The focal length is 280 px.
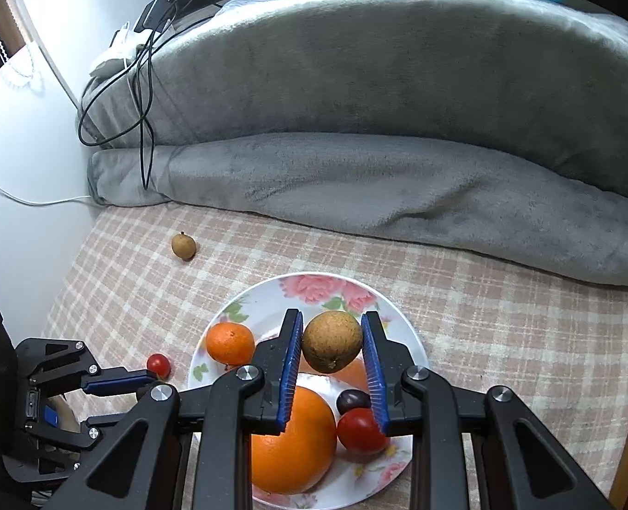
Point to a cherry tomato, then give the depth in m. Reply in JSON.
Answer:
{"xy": [159, 365], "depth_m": 0.227}

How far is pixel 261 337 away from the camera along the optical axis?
0.220m

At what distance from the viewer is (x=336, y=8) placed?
141 mm

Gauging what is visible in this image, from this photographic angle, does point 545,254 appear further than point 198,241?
No

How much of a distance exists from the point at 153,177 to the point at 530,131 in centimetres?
44.1

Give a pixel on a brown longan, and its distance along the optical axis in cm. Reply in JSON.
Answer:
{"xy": [332, 341], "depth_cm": 10.7}

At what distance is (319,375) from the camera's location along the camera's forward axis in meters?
0.201

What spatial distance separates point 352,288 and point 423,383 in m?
0.131

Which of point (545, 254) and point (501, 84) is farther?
point (545, 254)

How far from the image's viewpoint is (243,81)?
0.224 metres

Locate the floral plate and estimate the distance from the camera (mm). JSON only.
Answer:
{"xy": [400, 325], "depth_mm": 179}

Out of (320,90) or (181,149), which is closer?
(320,90)

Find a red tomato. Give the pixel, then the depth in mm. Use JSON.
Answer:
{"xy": [361, 431], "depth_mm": 139}

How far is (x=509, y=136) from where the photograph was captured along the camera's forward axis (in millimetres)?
169

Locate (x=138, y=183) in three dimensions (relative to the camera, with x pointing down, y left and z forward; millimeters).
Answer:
(-109, 277, 376)

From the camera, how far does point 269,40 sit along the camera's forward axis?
0.179m

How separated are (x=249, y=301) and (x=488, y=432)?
0.194 meters

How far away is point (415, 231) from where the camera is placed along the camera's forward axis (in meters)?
0.233

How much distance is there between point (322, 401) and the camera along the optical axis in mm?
156

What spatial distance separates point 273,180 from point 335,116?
86 millimetres

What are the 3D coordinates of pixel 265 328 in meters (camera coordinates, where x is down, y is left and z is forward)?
(0.059, 0.039, 0.222)

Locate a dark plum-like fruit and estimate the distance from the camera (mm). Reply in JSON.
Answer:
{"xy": [352, 399], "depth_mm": 169}

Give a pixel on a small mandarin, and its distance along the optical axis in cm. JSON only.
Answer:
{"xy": [230, 343], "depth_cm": 18.3}
